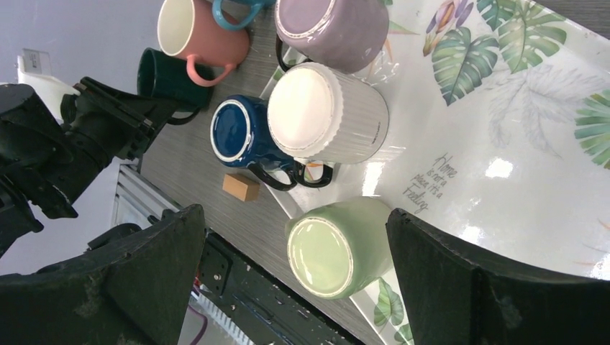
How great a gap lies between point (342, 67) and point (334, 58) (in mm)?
23

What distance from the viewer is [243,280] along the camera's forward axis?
470 mm

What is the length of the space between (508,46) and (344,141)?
6.29 inches

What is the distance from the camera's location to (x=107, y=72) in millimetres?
610

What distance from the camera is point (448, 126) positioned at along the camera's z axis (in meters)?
0.29

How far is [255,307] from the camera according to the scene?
45.6 cm

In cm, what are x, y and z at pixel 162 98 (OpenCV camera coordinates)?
(-20.7, -11.6, 46.4)

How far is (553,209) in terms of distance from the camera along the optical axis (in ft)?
0.80

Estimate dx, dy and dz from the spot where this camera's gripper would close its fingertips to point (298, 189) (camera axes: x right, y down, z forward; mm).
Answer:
(0, -1, 249)

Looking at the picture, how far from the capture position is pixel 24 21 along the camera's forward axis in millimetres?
495

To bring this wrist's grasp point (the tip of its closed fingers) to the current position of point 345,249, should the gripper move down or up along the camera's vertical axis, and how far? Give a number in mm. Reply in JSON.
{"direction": "down", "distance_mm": 42}

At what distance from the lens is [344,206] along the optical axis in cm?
29.0

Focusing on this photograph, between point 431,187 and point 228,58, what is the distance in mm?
316

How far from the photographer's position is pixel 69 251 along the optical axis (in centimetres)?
68.6

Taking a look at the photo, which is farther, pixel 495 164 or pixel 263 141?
pixel 263 141

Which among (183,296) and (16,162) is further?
(16,162)

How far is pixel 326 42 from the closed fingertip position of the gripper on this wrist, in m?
0.20

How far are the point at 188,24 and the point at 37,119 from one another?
0.711ft

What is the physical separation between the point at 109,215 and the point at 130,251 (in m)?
0.77

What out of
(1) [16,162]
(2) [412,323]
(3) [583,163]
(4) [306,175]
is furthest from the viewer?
(4) [306,175]

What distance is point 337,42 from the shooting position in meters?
0.29

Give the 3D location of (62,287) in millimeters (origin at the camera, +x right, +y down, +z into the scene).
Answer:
(-47, 22, 60)

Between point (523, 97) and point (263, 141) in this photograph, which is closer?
point (523, 97)

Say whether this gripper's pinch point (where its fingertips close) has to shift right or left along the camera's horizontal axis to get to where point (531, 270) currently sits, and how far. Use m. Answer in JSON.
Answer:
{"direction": "right", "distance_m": 0.059}

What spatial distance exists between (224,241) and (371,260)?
0.980ft

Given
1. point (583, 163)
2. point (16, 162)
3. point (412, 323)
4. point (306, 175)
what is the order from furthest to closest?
point (306, 175) > point (16, 162) > point (583, 163) > point (412, 323)

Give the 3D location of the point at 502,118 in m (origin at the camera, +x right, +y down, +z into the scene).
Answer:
(0.172, -0.049, 0.263)
